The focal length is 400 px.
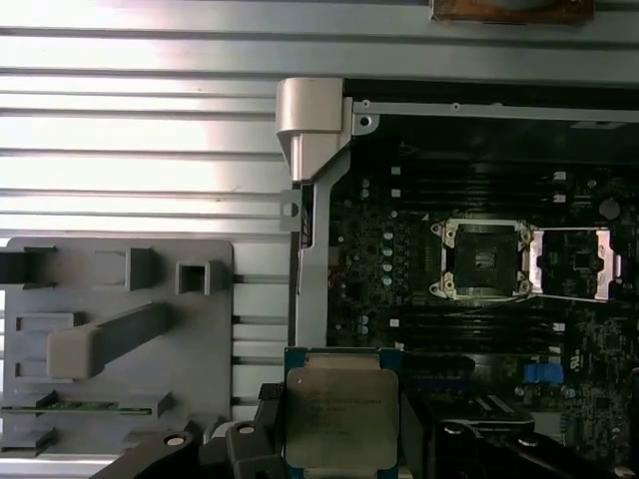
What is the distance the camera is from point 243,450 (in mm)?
98

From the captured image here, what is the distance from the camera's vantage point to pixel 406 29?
0.391m

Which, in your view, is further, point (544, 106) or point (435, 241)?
point (435, 241)

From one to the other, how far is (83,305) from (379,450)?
339mm

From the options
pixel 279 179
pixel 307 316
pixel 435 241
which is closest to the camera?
pixel 307 316

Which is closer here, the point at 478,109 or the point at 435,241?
the point at 478,109

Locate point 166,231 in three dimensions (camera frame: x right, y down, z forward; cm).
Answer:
(-14.8, -1.2, 38.7)

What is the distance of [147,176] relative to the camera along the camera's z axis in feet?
1.272

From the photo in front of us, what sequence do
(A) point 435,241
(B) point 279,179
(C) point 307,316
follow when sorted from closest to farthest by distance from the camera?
(C) point 307,316, (A) point 435,241, (B) point 279,179

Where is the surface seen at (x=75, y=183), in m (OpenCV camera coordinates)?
(-0.239, -0.060, 0.387)

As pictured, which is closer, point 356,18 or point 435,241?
point 435,241

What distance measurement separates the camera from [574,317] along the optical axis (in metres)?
0.364

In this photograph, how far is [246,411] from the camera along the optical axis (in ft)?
1.256

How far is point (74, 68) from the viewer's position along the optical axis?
1.278ft

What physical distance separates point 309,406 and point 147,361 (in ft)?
0.931

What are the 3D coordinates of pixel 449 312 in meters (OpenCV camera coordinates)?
(0.122, 0.064, 0.364)

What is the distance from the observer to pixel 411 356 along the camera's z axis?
1.193 feet

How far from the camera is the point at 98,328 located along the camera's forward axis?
25.0 centimetres

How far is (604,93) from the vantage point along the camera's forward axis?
217 millimetres

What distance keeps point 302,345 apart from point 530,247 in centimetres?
25.3

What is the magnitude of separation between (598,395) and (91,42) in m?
0.596

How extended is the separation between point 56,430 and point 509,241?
1.524 ft

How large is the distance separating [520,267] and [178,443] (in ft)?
1.127
